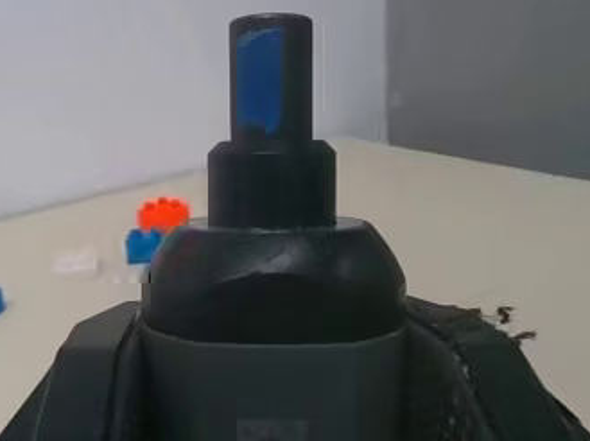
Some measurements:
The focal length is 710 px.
At what distance from the camera does the surface at (147, 190) appear, in cm? Format: JSON
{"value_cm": 69.0}
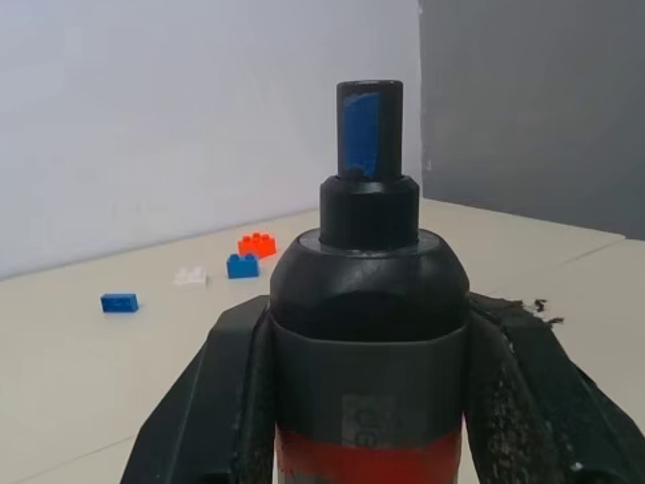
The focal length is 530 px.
At what distance from the camera does the surface at (418, 466) appear, in cm? Format: JSON
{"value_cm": 8.2}
